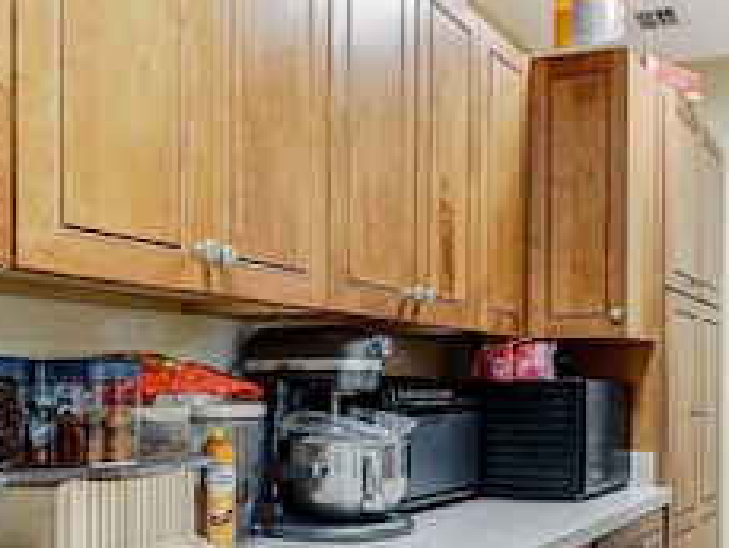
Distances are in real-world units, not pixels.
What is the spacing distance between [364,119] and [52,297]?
65 cm

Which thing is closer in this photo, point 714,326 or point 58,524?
point 58,524

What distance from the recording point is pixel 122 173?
138cm

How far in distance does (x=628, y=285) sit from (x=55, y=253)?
1510mm

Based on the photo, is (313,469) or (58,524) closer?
(58,524)

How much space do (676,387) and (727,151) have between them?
105cm

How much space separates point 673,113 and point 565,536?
1.53 meters

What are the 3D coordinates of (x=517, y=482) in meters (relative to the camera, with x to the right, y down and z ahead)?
(0.41, 0.56, 2.31)

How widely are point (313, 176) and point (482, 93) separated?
75 cm

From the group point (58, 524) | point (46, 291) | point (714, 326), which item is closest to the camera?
point (58, 524)

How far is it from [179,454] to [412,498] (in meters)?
0.65

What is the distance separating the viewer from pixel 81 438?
155cm

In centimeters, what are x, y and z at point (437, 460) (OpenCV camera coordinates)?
(19, 47, 221)

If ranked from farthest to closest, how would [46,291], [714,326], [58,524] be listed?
[714,326] → [46,291] → [58,524]

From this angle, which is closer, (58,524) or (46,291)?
(58,524)

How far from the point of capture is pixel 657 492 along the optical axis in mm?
2386

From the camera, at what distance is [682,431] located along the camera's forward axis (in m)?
2.68

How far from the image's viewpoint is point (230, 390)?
1.68 m

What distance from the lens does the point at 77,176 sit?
1323 millimetres

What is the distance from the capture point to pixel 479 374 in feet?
8.21

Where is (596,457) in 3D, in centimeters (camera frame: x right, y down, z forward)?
(63, 50, 231)

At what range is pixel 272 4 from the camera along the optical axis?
65.0 inches

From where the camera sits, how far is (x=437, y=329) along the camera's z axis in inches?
91.3
